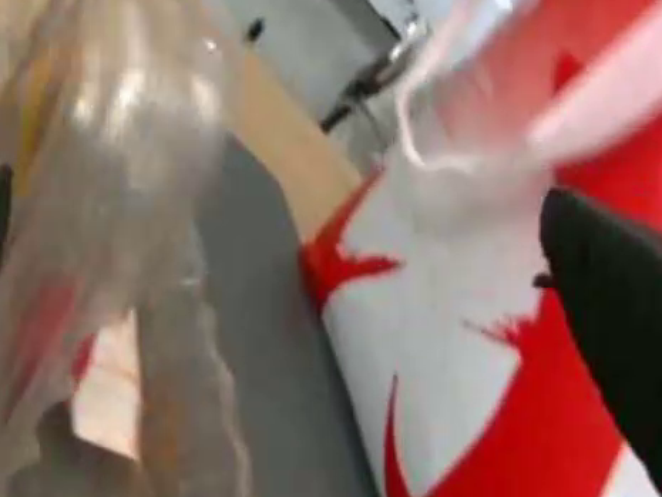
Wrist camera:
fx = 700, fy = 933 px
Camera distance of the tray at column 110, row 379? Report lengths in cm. 22.6 cm
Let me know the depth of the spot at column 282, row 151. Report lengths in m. 0.644 m
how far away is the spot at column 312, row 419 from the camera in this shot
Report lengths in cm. 38.5 cm
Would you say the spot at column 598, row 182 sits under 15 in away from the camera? Yes
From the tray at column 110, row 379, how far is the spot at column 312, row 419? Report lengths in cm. 17.5 cm
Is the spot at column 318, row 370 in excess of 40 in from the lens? No
